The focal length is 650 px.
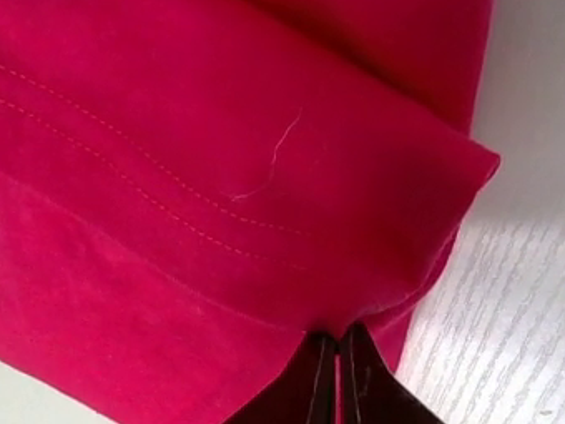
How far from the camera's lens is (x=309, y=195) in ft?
0.428

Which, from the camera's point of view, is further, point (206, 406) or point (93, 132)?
point (206, 406)

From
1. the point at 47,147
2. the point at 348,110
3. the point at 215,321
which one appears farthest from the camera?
the point at 215,321

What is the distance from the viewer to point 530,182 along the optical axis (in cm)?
14.8

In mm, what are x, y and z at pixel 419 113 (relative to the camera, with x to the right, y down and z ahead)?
(27, -19, 128)

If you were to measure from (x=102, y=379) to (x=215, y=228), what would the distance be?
0.096m

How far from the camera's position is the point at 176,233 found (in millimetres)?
142

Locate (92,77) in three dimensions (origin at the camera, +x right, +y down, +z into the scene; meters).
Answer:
(-0.039, -0.027, 0.139)

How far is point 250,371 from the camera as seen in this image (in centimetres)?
18.1

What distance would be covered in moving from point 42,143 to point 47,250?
0.056 m

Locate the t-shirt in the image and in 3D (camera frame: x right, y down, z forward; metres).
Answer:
[175,168], at (-0.022, -0.009, 0.138)

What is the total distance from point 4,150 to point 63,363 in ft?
0.289

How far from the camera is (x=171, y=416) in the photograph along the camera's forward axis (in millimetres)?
203

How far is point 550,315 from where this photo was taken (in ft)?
0.531

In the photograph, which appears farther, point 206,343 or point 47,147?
point 206,343

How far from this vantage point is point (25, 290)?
8.02 inches

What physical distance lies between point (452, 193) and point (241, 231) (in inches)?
1.74

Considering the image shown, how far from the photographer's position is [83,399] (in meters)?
0.217
